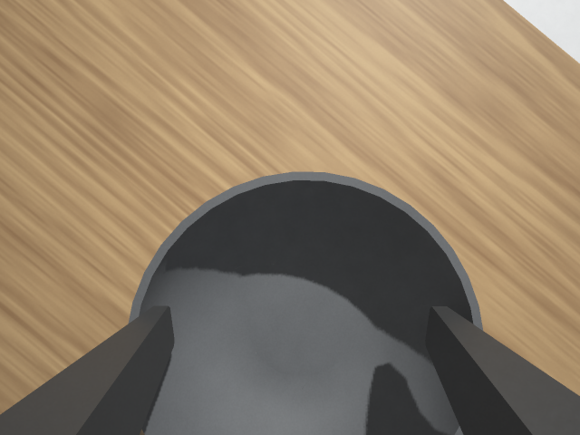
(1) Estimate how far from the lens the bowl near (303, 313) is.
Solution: 6.3 inches
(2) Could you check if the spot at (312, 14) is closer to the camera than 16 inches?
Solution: yes
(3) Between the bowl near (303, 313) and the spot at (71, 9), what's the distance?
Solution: 6.8 inches
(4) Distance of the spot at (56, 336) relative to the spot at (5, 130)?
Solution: 3.7 inches
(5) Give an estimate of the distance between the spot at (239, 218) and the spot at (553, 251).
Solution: 5.6 inches
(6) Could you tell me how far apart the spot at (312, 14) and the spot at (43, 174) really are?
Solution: 5.6 inches
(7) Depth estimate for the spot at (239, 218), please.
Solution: 5.6 inches
